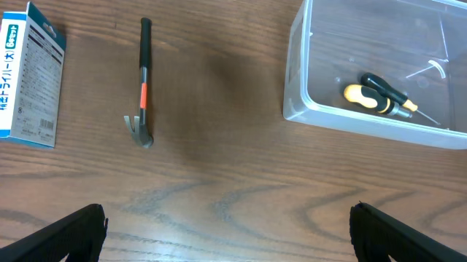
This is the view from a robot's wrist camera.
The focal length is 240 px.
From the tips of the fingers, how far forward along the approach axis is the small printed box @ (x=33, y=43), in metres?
0.197m.
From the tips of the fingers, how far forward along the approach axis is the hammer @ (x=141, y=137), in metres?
0.192m.
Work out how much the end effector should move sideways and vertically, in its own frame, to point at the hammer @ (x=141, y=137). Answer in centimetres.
Left: 11.7cm; down: 6.5cm.
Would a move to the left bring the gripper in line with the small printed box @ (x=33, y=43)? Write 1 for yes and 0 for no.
1
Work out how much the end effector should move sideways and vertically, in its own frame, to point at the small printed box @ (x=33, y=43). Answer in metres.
Left: 0.218m; up: 0.047m.
